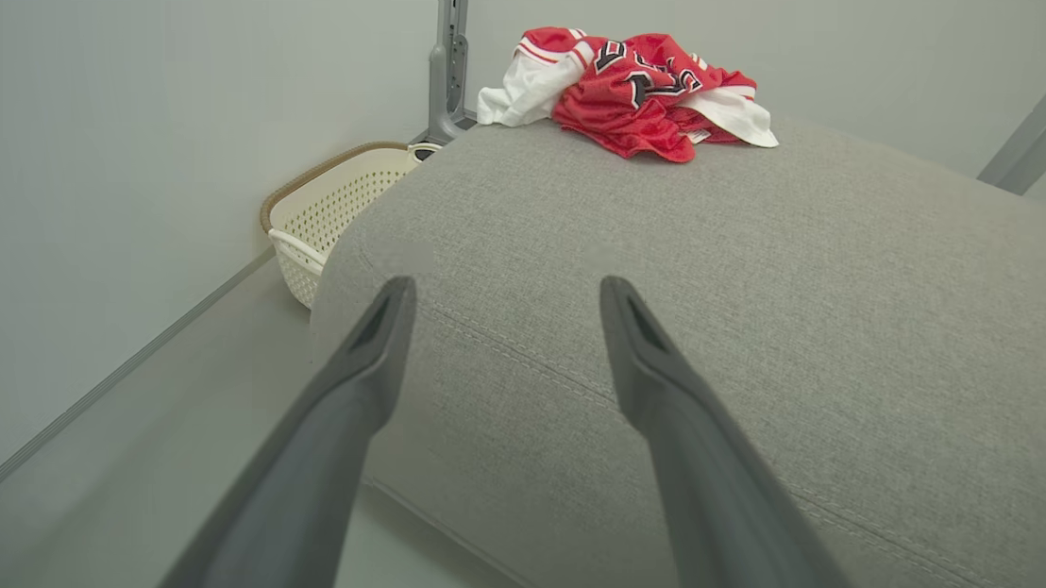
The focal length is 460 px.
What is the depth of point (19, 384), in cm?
40.0
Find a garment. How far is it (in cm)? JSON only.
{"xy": [634, 92], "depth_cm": 36.7}
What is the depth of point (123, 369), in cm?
49.8
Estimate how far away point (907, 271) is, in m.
0.305
